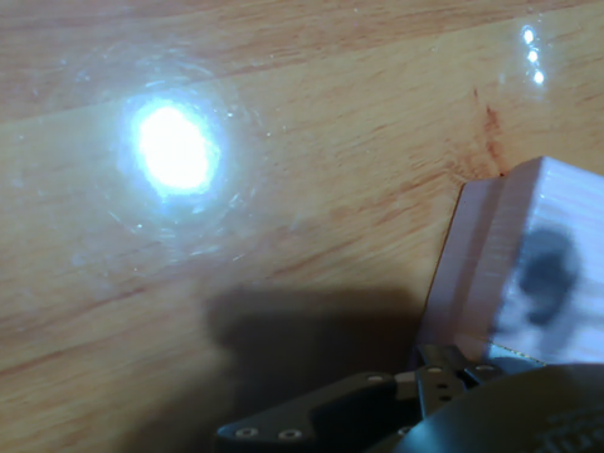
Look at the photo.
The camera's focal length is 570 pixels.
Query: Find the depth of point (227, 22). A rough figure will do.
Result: 26 cm
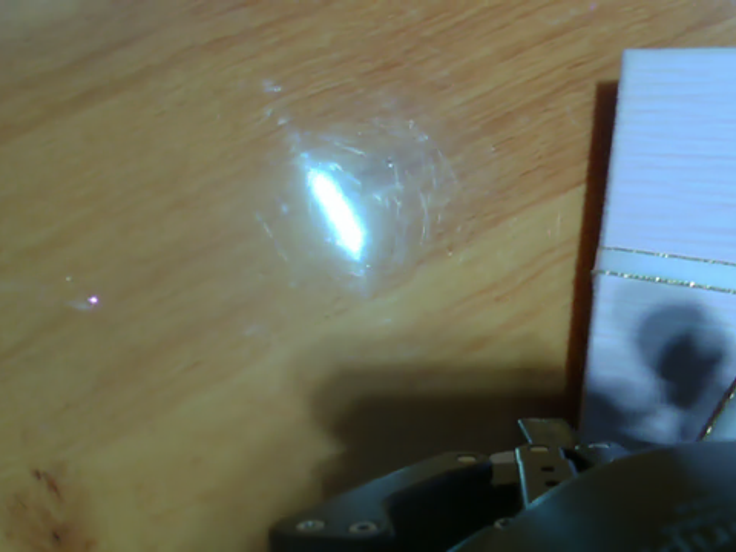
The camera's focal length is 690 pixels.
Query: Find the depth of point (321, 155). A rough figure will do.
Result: 27 cm
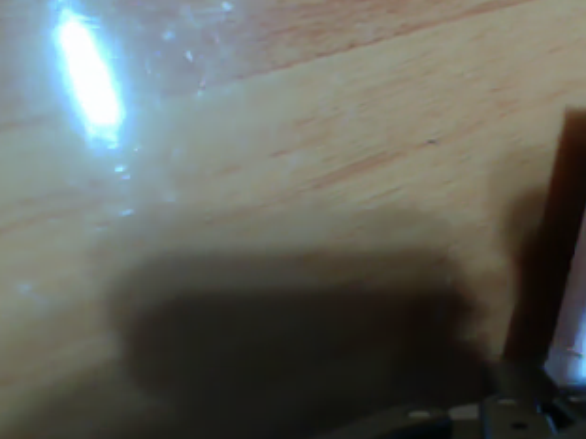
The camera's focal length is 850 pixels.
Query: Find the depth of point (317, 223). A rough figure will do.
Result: 25 cm
